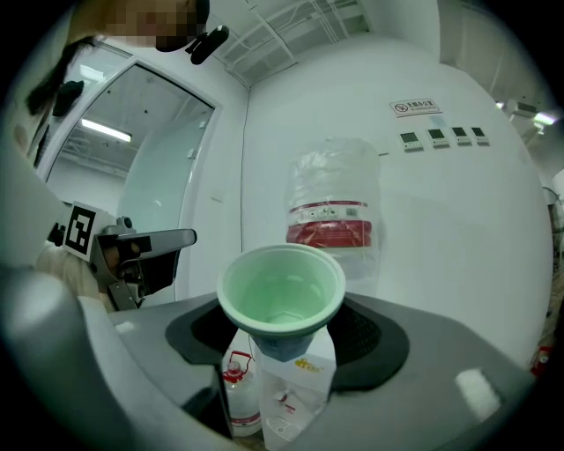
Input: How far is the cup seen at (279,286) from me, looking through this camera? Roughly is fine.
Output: 0.11 m
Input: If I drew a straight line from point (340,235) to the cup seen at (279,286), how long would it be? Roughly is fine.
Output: 0.21 m
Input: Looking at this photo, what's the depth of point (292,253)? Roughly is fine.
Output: 0.10 m
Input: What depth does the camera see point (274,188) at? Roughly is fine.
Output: 0.74 m
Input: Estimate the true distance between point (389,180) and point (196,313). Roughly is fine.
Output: 0.64 m
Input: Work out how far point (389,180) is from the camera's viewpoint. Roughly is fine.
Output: 0.42 m
